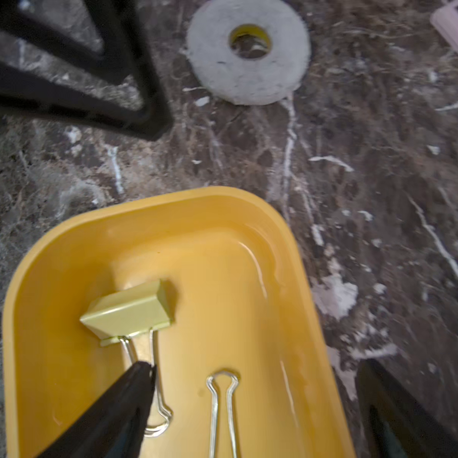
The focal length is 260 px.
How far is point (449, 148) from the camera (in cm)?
25.8
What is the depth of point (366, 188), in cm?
24.1
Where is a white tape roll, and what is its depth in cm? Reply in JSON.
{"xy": [248, 81], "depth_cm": 24.4}
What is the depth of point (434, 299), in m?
0.22
